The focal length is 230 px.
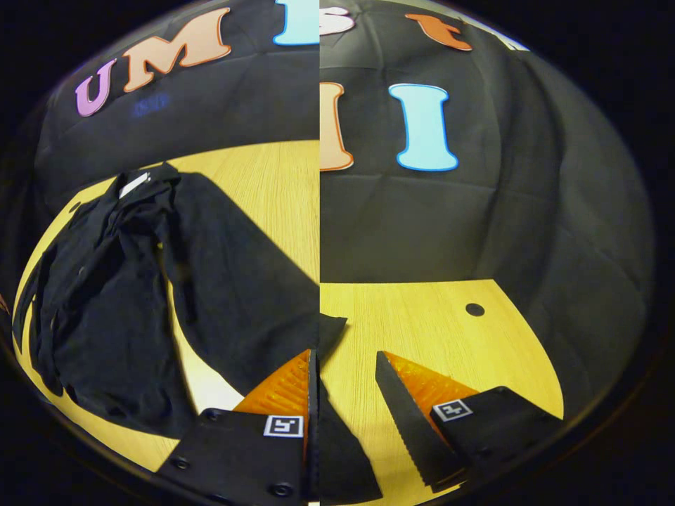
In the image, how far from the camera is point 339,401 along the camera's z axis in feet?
0.983

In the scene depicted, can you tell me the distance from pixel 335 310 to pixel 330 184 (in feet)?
1.234

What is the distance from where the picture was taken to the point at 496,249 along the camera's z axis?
61.1cm

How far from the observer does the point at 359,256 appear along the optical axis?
669 mm

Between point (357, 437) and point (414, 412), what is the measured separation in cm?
27.8

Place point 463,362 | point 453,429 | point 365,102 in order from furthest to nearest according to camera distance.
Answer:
point 365,102, point 463,362, point 453,429

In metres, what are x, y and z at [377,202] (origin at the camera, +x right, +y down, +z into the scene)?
(0.109, -0.156, 0.609)

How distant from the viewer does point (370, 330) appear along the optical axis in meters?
0.454

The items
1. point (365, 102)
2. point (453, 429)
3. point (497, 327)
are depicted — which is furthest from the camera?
point (365, 102)

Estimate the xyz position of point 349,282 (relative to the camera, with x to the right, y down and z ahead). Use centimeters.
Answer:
(3.6, 9.8, 69.8)

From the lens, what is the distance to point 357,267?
26.80 inches

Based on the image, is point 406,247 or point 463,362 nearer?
point 463,362

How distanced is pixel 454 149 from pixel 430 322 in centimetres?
50.8

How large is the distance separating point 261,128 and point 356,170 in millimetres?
314

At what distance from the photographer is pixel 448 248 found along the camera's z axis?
2.048ft

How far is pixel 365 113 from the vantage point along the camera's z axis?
0.519 m

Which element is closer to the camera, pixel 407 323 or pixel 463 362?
pixel 463 362

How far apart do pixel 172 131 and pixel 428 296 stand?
969mm

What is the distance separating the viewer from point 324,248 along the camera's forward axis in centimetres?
67.6

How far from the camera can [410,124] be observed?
1.677 feet

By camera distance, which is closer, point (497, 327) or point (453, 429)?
point (453, 429)

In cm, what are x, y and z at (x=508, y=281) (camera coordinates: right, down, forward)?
(60.8, 9.1, 64.7)

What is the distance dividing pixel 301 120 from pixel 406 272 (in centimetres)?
58.2
